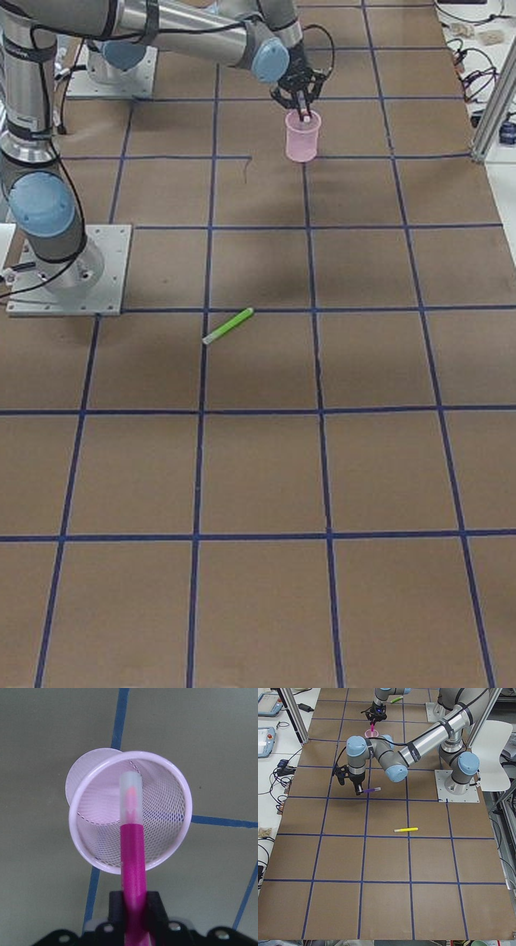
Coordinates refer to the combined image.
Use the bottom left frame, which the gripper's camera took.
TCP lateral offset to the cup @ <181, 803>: 4 cm right
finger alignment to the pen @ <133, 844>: 0 cm left, 4 cm up
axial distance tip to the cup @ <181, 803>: 3 cm
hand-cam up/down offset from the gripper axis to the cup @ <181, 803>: 7 cm up
